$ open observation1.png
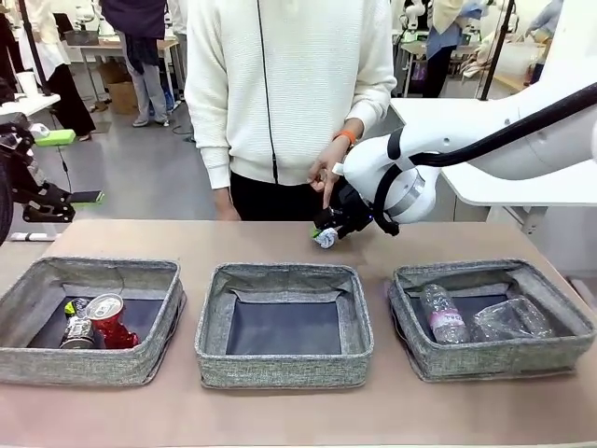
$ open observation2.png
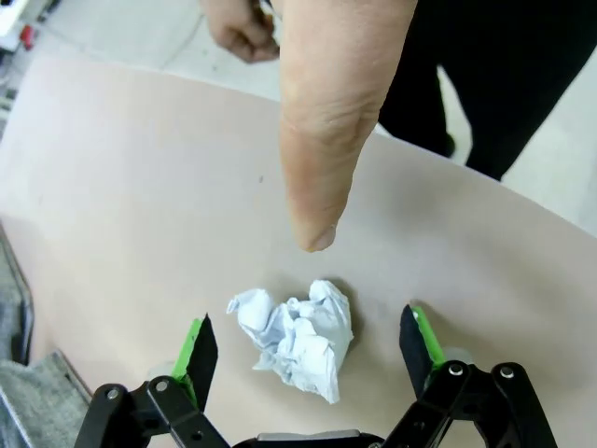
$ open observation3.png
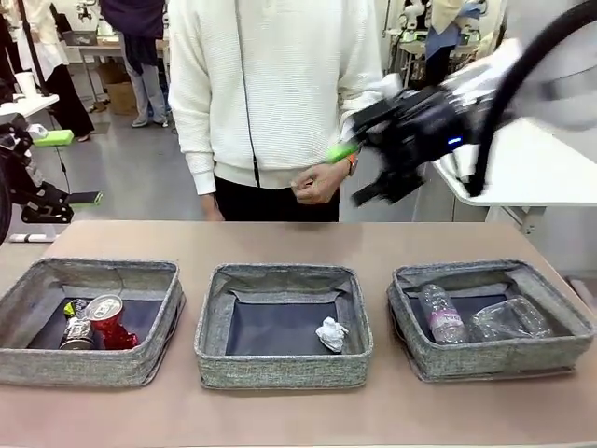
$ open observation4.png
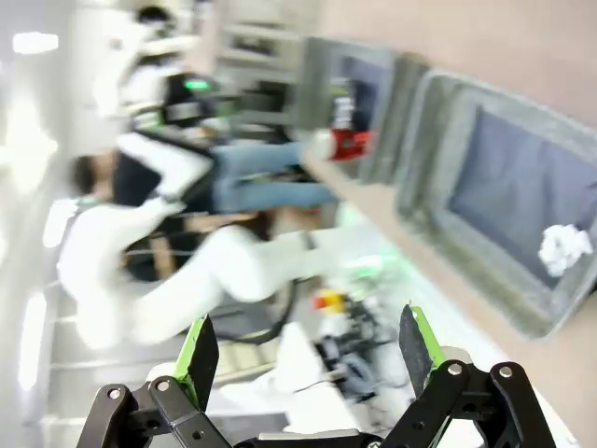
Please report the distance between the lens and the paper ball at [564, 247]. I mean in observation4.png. About 299 millimeters from the camera.
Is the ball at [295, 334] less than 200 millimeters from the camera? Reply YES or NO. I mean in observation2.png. YES
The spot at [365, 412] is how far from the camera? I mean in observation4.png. I'd estimate 940 millimeters.
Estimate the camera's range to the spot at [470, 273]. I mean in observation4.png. The spot at [470, 273] sits about 389 millimeters away.
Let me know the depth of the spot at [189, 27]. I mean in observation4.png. Roughly 2068 millimeters.
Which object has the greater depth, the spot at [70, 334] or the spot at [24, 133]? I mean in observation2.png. The spot at [24, 133] is farther.
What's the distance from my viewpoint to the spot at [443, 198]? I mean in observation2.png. Somewhere near 147 millimeters.
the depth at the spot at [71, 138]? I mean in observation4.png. Its depth is about 4415 millimeters.
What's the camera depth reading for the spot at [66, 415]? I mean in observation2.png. Roughly 211 millimeters.
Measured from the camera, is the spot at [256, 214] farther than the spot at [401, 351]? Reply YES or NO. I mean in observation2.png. YES
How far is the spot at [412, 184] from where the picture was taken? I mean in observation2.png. Approximately 154 millimeters.
